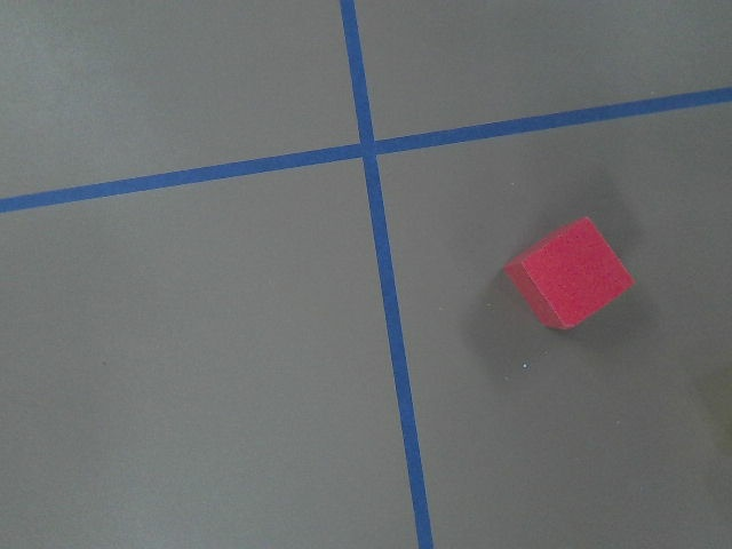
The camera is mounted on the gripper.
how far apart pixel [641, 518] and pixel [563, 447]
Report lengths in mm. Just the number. 71
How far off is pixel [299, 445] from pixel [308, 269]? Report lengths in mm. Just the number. 122
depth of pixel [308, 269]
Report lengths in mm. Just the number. 370
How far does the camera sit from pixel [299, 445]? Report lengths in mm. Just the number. 367
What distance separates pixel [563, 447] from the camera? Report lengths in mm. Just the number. 361
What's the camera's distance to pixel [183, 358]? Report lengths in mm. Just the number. 371
